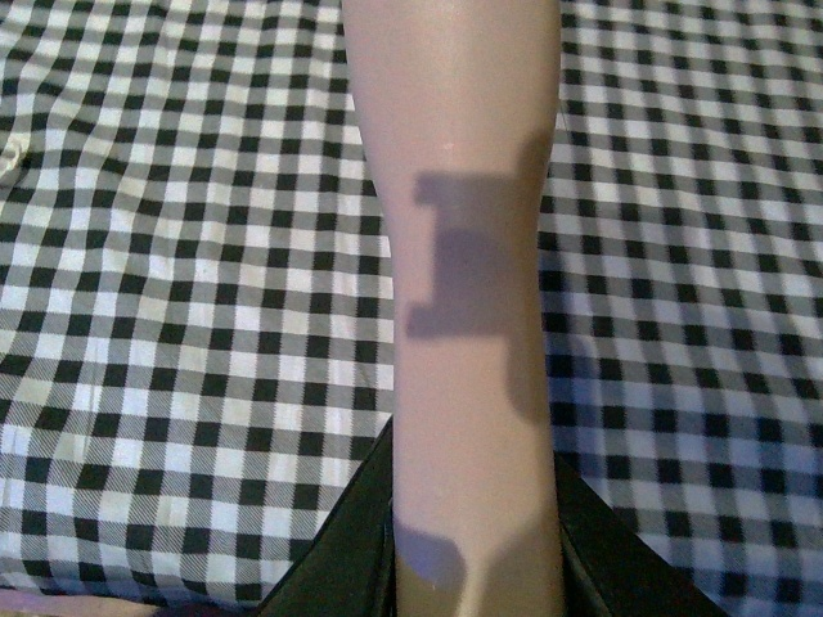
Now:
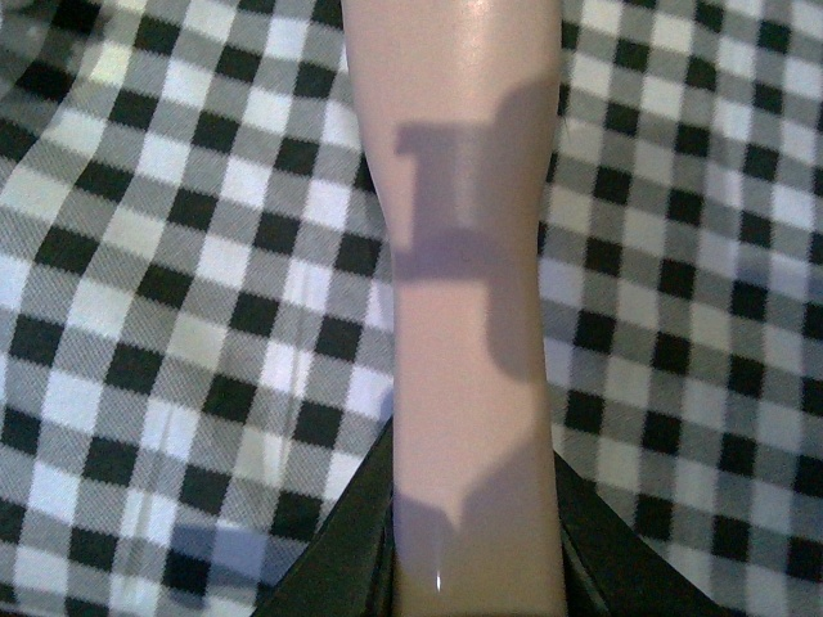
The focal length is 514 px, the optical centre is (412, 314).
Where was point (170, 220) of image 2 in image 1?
[22, 327]
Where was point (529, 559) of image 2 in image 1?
on the gripper
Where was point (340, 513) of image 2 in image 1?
on the gripper
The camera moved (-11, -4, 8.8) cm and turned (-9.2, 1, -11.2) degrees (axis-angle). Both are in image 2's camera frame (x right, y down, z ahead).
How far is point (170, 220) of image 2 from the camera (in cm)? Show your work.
In image 1: (22, 327)
Lens distortion: small
Without the rotation = (22, 327) rotated by (9.2, -1, 11.2) degrees = (13, 164)
Disparity in x = 13 - 170 = -157 px
Pixels from centre = 13 - 412 = -399 px
Depth = (focal length · move right - pixels from centre · move ahead) / disparity = (514 · (-11) - (-399) · 8.8) / (-157) = (-5654 - (-3511.2)) / (-157) = -2142.8 / (-157) = 13.6 cm
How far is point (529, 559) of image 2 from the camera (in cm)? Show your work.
In image 1: it moves with the camera, so can't triangulate
Depth by eye ≈ 6.8 cm
